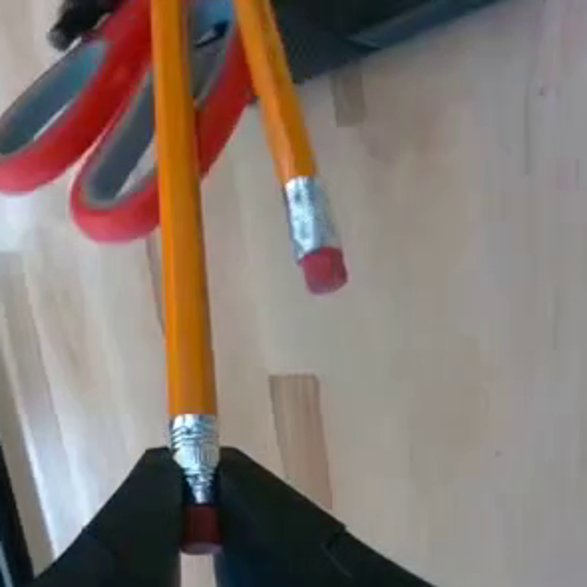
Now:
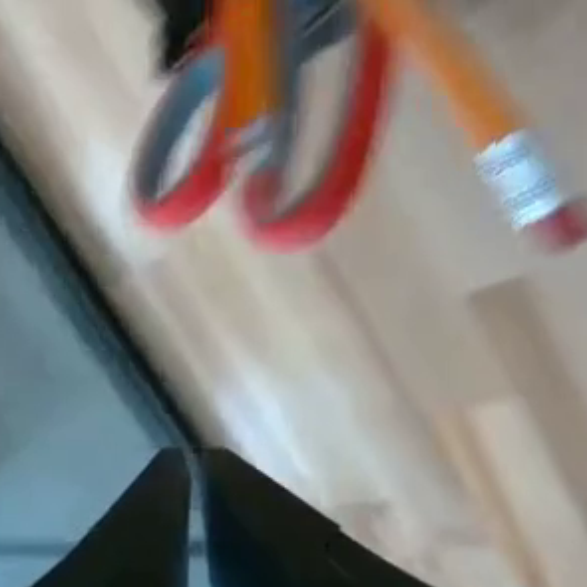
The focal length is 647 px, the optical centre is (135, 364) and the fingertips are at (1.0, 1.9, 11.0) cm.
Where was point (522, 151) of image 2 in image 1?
[310, 195]
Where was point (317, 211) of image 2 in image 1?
[143, 208]
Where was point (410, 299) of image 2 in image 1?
[222, 367]
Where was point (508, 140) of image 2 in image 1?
[305, 181]
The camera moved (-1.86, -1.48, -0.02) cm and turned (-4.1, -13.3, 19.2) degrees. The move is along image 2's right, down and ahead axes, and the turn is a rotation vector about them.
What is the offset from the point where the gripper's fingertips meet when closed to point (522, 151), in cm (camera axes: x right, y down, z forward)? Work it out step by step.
In image 1: (310, 195)
Lens distortion: small
Without the rotation = (310, 195) rotated by (4.1, 13.3, -19.2) degrees = (405, 47)
Disparity in x = 405 − 522 = -117 px
Pixels from centre = 405 − 135 = 270 px
Depth = (focal length × move right − pixels from centre × move ahead) / disparity = (647 × (-1.86) − 270 × (-0.02)) / (-117) = (-1203.42 − (-5.4)) / (-117) = -1198.02 / (-117) = 10.2 cm
Right of the camera = (x − centre x) × depth / focal length = (522 − 135) × 10.2 / 647 = 6.1 cm
Down from the camera = (y − centre y) × depth / focal length = (151 − 364) × 10.2 / 647 = -3.4 cm
Offset = (right, down, depth) − fingertips = (6.1, -3.4, 10.2) − (1.0, 1.9, 11.0) = (5.1, -5.3, -0.8) cm
Between the fingers? no
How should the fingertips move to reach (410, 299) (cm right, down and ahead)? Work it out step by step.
In image 1: (222, 367)
Lens distortion: small
Without the rotation = (222, 367) rotated by (4.1, 13.3, -19.2) degrees = (368, 263)
Disparity in x = 368 − 410 = -42 px
Pixels from centre = 368 − 135 = 233 px
Depth = (focal length × move right − pixels from centre × move ahead) / disparity = (647 × (-1.86) − 233 × (-0.02)) / (-42) = (-1203.42 − (-4.66)) / (-42) = -1198.76 / (-42) = 28.5 cm
Right of the camera = (x − centre x) × depth / focal length = (410 − 135) × 28.5 / 647 = 12.1 cm
Down from the camera = (y − centre y) × depth / focal length = (299 − 364) × 28.5 / 647 = -2.9 cm
Offset = (right, down, depth) − fingertips = (12.1, -2.9, 28.5) − (1.0, 1.9, 11.0) = (11.1, -4.8, 17.5) cm
Between the fingers? no
